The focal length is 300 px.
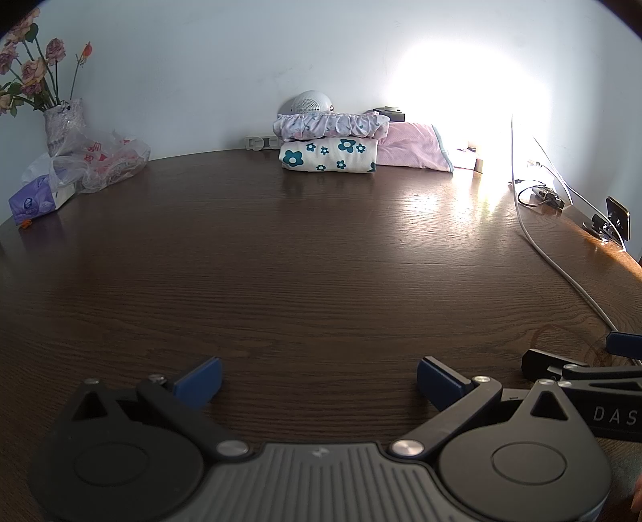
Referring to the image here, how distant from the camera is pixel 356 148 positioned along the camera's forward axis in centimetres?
39.6

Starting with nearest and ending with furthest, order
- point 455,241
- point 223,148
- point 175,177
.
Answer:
point 455,241 → point 175,177 → point 223,148

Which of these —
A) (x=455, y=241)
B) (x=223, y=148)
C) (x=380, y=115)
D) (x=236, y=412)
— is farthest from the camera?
(x=223, y=148)

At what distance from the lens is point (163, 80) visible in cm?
49.6

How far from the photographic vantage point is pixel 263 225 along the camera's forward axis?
11.33 inches

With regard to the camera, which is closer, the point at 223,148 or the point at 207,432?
the point at 207,432

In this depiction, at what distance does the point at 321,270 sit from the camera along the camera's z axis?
22.7 centimetres

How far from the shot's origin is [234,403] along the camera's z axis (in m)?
0.137

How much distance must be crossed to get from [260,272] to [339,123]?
27.6 centimetres

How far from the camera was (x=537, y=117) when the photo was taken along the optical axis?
19.10 inches

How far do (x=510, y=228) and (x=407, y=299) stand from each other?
22.0 centimetres

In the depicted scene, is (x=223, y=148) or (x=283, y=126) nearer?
(x=283, y=126)

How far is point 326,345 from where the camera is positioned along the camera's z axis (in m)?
0.169

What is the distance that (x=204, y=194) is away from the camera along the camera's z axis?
370 millimetres

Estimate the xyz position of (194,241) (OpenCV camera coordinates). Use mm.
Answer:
(-121, -47, 264)

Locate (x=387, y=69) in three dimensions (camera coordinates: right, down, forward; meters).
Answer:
(0.140, -0.466, 0.488)

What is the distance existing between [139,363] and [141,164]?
1.825ft

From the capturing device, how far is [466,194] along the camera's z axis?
0.386 meters

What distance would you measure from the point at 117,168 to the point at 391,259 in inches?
22.48

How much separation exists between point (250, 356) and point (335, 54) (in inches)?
24.37

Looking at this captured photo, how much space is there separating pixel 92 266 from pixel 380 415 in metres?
0.293

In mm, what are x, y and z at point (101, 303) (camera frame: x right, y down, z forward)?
(-177, 10, 192)

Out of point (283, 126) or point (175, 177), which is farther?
point (175, 177)
